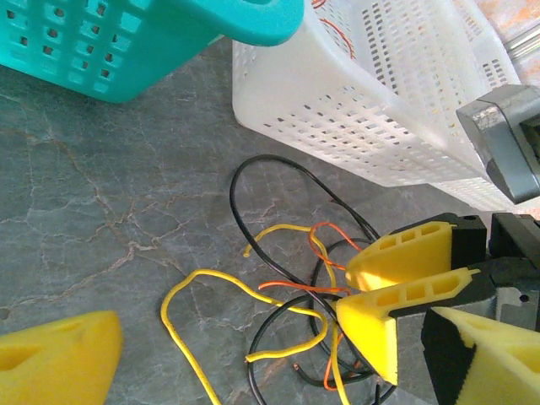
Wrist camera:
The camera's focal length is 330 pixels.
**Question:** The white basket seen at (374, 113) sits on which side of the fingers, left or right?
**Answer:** Right.

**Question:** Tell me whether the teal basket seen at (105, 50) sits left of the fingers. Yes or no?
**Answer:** Yes.

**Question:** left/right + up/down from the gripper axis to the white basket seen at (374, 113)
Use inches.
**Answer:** 2.2 in to the right, 1.5 in up.

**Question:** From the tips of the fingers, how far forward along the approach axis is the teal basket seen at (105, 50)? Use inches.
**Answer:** 2.7 in.

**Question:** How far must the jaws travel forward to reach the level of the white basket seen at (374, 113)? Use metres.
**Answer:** 0.112 m.

